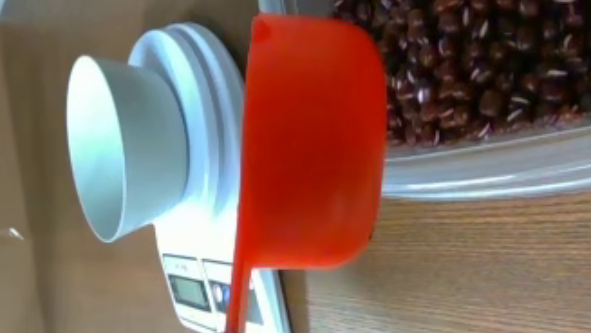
(1) In this image, is the point at (333,87) over 2 inches away from the camera? Yes or no?
Solution: yes
(2) how far away is the point at (510,245) from the camera in this shot
No need to be exact. Use a full sentence.
Solution: The camera sees the point at (510,245) at a depth of 9 inches.
(3) Give the depth of the point at (40,306) relative to the camera. No need to be exact. Use a full sentence.
Solution: Seen from the camera, the point at (40,306) lies at a depth of 42 inches.
(4) Which of the point at (441,185) and the point at (62,295) is the camera farther from? Use a full sentence.
Solution: Between the point at (441,185) and the point at (62,295), the one lying at greater depth is the point at (62,295).
